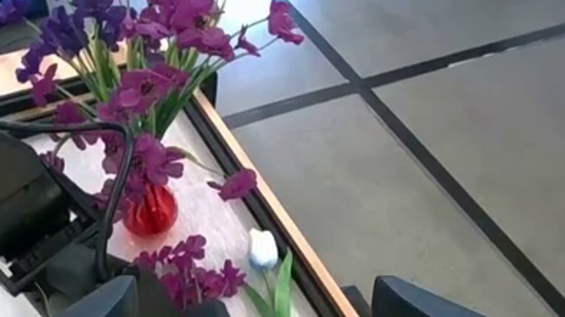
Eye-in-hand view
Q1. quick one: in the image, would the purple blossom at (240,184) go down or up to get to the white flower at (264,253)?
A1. Down.

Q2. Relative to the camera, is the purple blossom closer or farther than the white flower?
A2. Closer.

